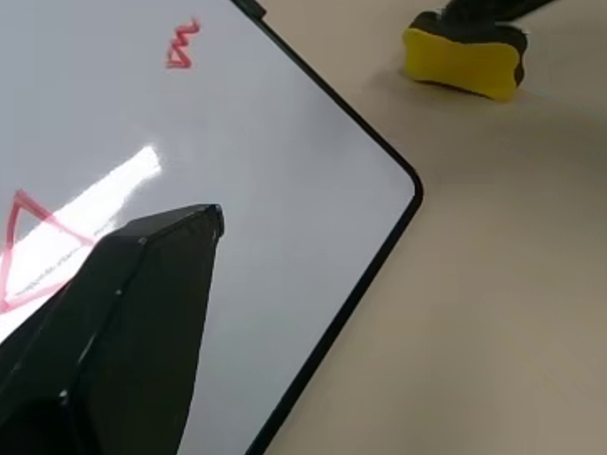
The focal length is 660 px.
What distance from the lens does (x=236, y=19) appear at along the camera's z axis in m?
0.273

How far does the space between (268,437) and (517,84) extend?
237 mm

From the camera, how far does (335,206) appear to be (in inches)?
10.12

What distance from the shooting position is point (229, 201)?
234mm

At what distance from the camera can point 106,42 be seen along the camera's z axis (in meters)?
0.235

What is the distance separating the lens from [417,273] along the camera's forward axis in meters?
0.261

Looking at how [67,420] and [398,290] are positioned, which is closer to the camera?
[67,420]

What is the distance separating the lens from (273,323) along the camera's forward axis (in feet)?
0.730

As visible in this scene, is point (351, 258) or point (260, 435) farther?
point (351, 258)

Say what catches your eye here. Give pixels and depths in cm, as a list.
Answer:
- small yellow block eraser (467, 57): 34.4 cm

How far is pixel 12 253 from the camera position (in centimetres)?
19.1

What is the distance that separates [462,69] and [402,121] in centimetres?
4.8

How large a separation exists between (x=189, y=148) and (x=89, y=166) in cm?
3.5

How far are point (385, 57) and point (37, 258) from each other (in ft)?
0.834

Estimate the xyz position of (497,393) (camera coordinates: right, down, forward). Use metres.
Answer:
(0.064, 0.055, 0.218)

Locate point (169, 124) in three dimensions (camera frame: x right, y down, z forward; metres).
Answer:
(-0.046, -0.036, 0.234)

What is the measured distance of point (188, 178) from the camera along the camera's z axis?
229 mm

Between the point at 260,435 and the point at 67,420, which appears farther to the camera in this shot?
the point at 260,435
